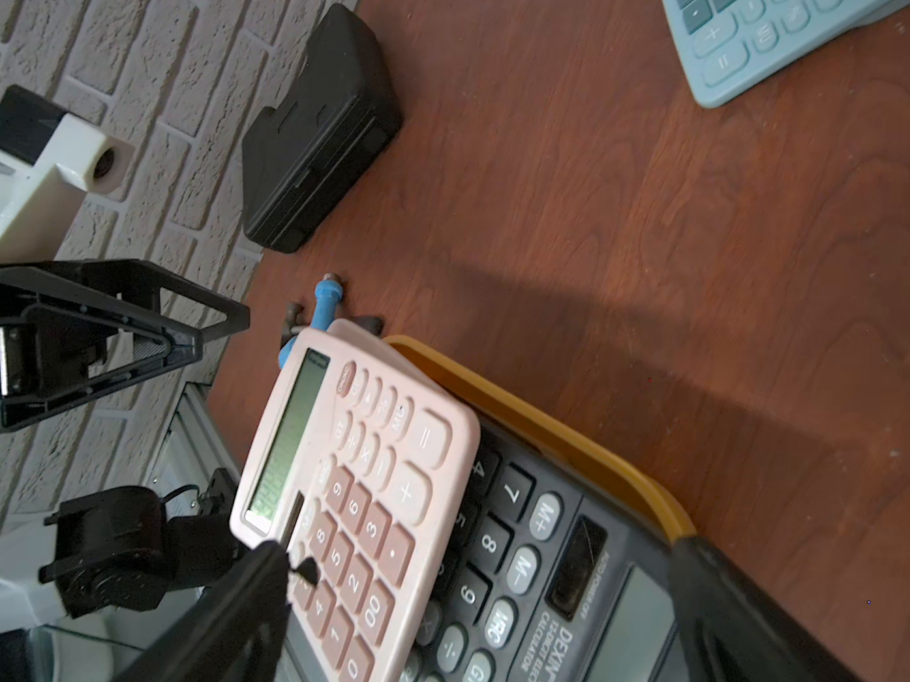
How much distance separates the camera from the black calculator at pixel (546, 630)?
Maybe 6.3 in.
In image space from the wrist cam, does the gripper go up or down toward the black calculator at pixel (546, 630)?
Shift down, then it points at the black calculator at pixel (546, 630).
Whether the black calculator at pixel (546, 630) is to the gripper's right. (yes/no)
yes
